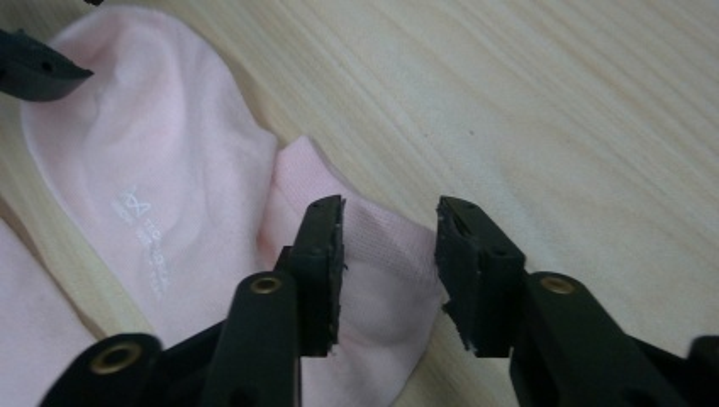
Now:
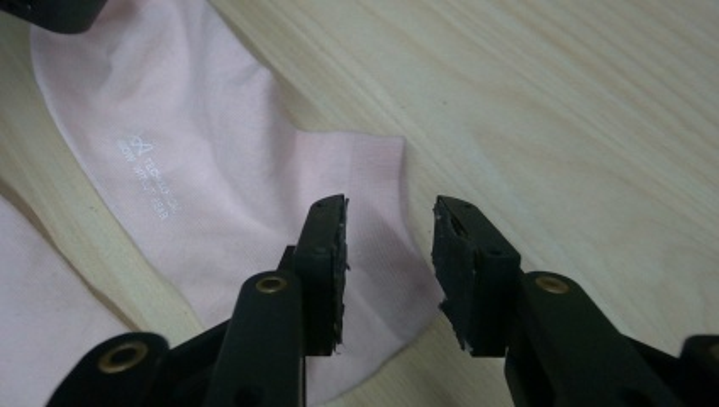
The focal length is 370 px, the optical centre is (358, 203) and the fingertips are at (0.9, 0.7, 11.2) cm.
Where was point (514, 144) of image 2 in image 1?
[545, 184]
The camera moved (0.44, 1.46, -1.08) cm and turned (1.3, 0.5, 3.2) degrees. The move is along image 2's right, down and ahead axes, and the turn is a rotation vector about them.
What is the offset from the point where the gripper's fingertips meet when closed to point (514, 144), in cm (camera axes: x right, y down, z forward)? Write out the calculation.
In image 1: (545, 184)
Lens distortion: small
Without the rotation = (545, 184) rotated by (-1.3, -0.5, -3.2) degrees = (540, 182)
Shift in y = 182 - 144 = 38 px
Pixels from centre = 182 - 203 = -21 px
Depth = (focal length · move down - pixels from centre · move ahead) / shift = (370 · 1.46 - (-21) · (-1.08)) / 38 = (540.2 - 22.68) / 38 = 517.52 / 38 = 13.6 cm
Right of the camera = (x - centre x) · depth / focal length = (514 - 358) · 13.6 / 370 = 5.7 cm
Down from the camera = (y - centre y) · depth / focal length = (144 - 203) · 13.6 / 370 = -2.2 cm
From the fingertips = (right, down, depth) - fingertips = (5.7, -2.2, 13.6) - (0.9, 0.7, 11.2) = (4.8, -2.9, 2.4) cm
Between the fingers? no
